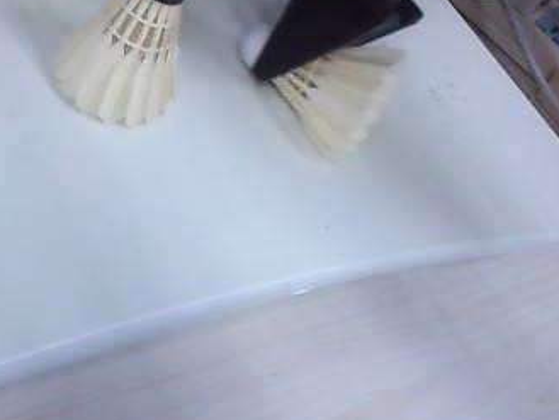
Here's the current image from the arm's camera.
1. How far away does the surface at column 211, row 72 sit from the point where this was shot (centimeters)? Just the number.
43.5
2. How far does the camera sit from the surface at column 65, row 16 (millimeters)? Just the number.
402
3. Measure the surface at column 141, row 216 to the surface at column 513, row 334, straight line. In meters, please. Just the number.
0.291
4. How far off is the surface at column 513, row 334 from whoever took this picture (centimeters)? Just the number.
52.5
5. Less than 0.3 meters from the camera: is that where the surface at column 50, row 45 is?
Nope
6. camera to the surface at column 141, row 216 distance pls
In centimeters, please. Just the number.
34.6
